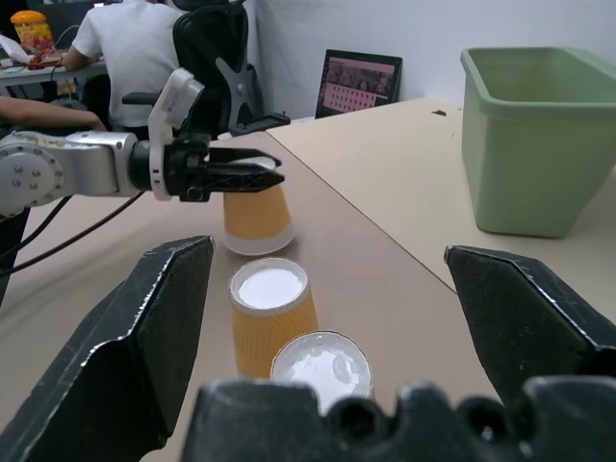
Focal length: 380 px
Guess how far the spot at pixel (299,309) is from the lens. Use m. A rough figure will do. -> 0.25
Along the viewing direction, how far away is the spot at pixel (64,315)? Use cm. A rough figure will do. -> 35
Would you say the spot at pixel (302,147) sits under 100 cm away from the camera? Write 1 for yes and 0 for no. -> 1
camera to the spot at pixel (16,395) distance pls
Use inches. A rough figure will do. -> 11
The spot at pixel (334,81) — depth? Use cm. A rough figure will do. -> 118
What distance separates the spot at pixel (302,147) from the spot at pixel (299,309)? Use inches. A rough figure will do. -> 19
